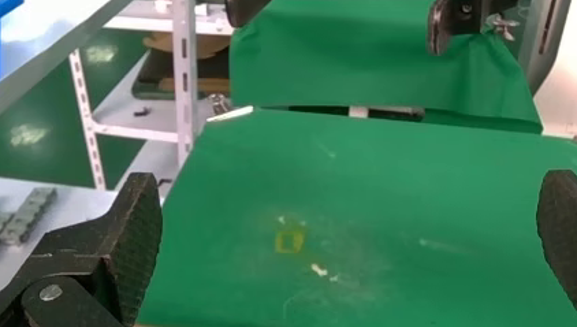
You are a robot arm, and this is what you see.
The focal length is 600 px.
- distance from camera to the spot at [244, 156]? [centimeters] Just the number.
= 82.5
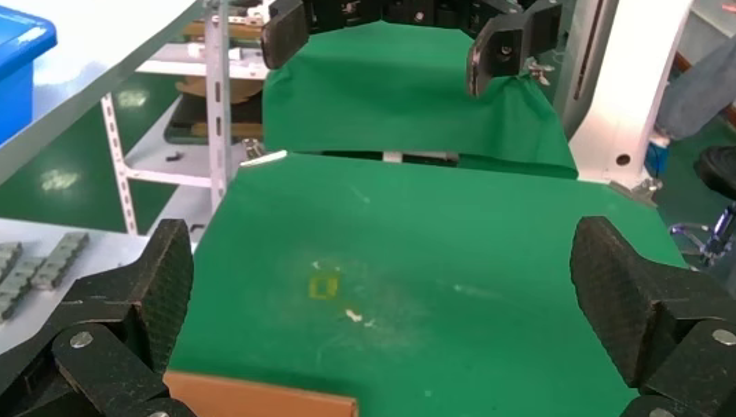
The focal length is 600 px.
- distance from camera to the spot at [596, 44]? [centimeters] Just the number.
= 183.6
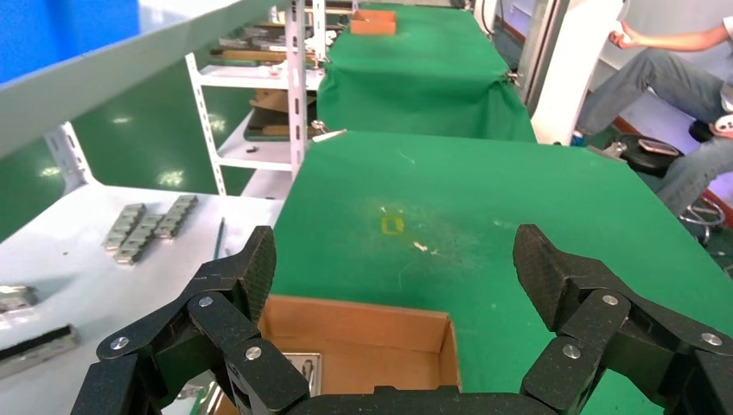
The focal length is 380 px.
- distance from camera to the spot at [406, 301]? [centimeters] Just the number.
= 43.0
